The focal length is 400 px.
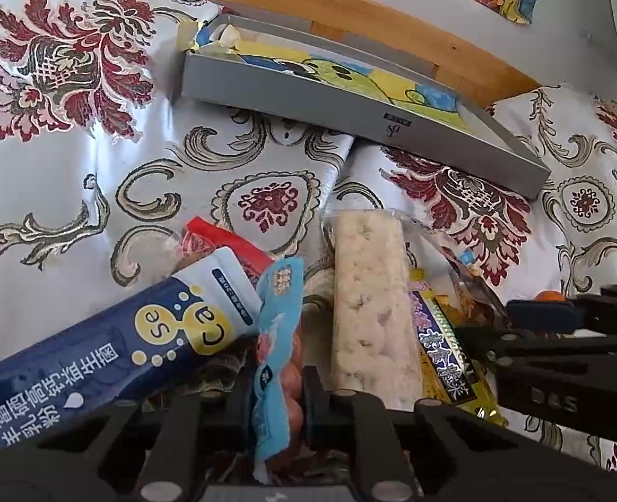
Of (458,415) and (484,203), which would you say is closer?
(458,415)

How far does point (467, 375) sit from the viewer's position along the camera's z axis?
183 mm

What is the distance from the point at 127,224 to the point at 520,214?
1.028 ft

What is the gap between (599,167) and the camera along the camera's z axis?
0.349m

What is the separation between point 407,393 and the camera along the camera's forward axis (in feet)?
0.492

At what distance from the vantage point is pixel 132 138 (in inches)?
9.69

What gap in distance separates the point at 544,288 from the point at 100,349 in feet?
1.036

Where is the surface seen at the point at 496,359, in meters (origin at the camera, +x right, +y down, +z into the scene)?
(0.079, 0.044, 0.146)

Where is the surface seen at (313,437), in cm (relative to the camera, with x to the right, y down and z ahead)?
(0.2, 4.7, 9.1)

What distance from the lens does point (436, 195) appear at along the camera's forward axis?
0.978ft

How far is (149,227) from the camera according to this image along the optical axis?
0.671ft

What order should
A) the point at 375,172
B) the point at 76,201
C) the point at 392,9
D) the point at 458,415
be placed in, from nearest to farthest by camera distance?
the point at 458,415
the point at 76,201
the point at 375,172
the point at 392,9

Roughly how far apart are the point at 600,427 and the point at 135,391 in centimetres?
15.6

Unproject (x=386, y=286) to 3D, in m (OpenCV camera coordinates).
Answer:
(0.037, 0.016, 0.184)

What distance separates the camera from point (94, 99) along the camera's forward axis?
0.225 metres

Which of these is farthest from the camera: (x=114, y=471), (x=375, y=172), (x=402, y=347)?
(x=375, y=172)

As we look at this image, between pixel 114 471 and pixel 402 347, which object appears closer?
pixel 114 471

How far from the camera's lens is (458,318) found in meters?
0.213

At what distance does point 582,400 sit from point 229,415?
11.0cm

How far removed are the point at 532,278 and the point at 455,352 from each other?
145mm

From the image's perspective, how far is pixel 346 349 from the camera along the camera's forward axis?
6.27 inches

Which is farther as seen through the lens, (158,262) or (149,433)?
(158,262)

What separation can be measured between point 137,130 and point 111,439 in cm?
23.7
